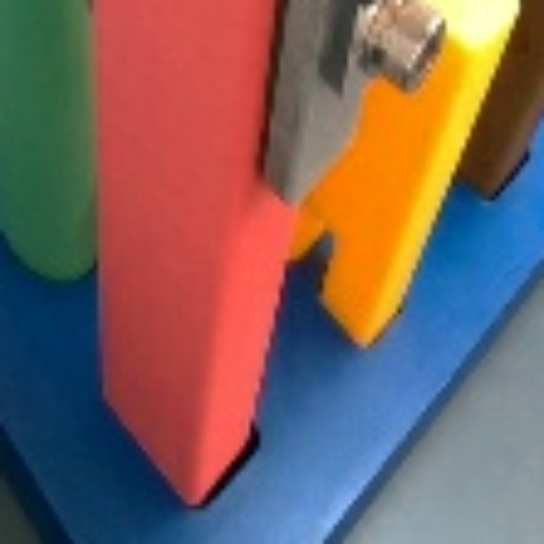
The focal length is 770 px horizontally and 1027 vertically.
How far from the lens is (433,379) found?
0.26m

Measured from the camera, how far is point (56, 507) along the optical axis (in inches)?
8.58

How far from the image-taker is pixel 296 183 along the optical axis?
134 mm

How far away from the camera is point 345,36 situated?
114 mm

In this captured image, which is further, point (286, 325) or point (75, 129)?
point (286, 325)

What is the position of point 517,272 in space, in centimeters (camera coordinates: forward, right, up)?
(28.3, 8.4, 0.0)

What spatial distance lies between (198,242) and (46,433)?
0.332 ft

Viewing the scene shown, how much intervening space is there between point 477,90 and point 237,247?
7.8cm

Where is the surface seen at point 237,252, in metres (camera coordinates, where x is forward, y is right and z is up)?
(0.148, -0.007, 0.003)

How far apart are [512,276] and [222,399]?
0.14 metres

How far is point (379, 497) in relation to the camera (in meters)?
0.29

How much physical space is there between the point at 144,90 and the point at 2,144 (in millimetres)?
90

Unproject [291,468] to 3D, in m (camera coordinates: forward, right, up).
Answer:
(0.237, 0.005, -0.044)

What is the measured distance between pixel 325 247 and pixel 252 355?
87 millimetres

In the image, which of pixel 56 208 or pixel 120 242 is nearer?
pixel 120 242

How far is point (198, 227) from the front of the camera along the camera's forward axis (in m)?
0.15

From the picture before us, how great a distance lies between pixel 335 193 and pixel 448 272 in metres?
0.07

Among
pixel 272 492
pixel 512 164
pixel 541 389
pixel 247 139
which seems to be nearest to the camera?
pixel 247 139

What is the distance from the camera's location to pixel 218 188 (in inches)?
5.50

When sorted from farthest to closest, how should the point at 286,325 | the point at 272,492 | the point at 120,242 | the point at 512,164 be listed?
the point at 512,164
the point at 286,325
the point at 272,492
the point at 120,242

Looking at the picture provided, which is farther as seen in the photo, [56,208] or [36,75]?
[56,208]

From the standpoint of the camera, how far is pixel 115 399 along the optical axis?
21.4 centimetres

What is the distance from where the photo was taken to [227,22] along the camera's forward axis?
0.12 meters
